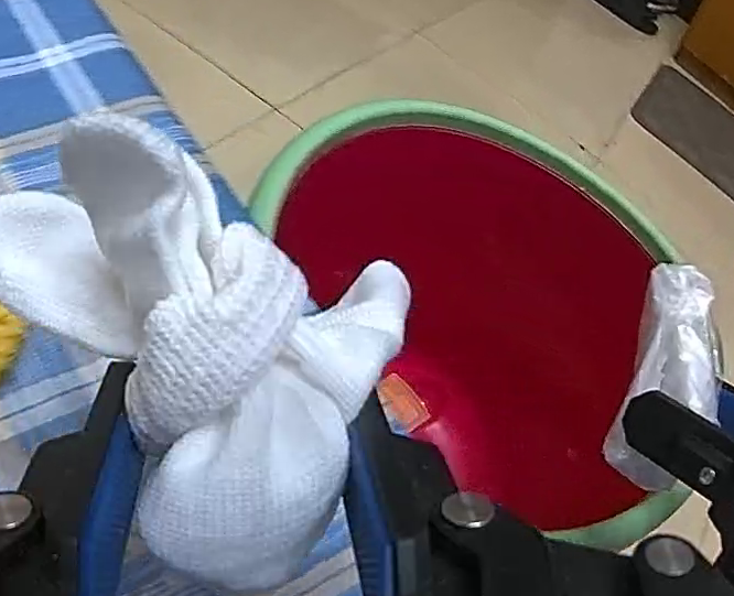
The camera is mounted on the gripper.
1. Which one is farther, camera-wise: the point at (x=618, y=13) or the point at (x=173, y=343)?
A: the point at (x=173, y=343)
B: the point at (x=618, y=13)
B
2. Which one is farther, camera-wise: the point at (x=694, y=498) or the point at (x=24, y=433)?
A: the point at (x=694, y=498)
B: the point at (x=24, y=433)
A
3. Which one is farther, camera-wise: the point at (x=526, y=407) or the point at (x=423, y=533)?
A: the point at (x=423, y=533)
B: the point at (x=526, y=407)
B
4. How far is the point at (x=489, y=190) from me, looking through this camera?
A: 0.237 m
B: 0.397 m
B
